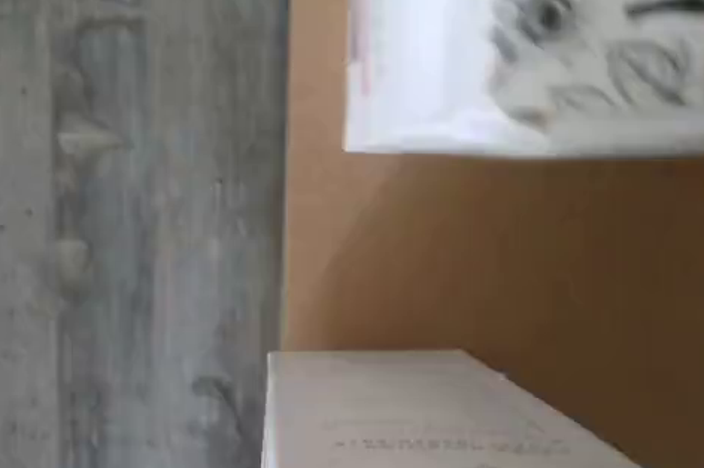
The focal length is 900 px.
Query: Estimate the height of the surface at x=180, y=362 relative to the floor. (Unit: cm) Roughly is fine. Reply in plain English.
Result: Its height is 0 centimetres.
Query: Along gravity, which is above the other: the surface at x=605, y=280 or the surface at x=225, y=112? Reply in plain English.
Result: It's the surface at x=605, y=280.
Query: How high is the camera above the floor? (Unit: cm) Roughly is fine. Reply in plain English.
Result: It's 38 centimetres up.
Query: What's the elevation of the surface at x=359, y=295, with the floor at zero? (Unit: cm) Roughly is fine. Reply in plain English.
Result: It's 7 centimetres up.
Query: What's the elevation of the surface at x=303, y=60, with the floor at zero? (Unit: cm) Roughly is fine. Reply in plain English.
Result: Its height is 7 centimetres.
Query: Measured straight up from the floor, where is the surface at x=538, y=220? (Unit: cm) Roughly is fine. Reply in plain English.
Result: Its height is 8 centimetres.
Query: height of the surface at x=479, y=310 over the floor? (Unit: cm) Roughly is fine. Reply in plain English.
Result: It's 7 centimetres up.
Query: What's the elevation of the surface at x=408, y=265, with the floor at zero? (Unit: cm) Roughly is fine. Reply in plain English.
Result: It's 7 centimetres up.
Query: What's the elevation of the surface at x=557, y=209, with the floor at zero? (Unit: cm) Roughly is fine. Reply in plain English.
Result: It's 8 centimetres up.
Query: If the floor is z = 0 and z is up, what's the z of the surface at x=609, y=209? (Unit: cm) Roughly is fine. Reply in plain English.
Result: Its height is 8 centimetres.
